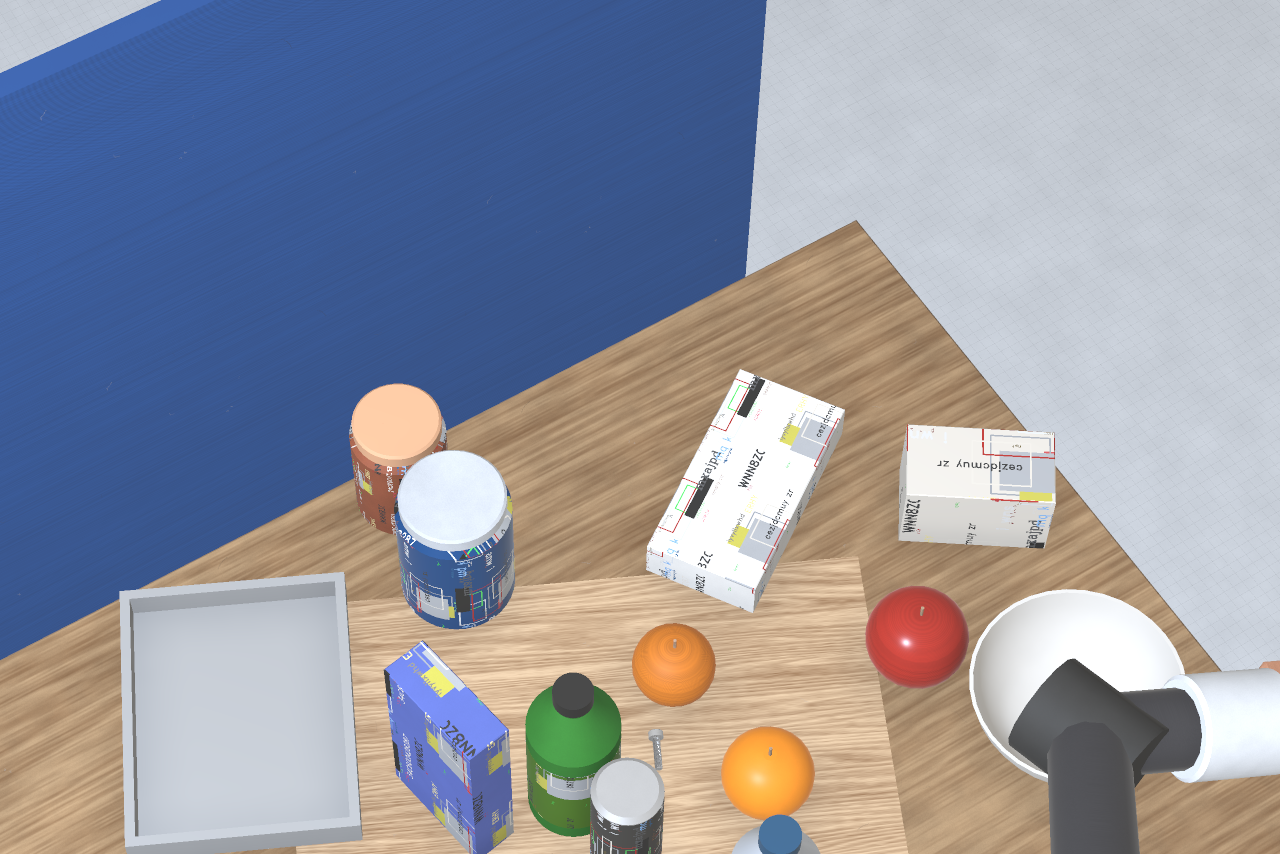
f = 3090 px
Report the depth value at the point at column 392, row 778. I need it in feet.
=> 7.7
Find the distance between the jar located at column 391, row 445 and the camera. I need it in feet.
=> 7.8
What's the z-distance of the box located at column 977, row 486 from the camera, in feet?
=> 7.9
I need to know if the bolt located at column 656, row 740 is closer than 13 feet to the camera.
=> yes
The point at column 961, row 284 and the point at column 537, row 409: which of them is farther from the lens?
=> point at column 961, row 284
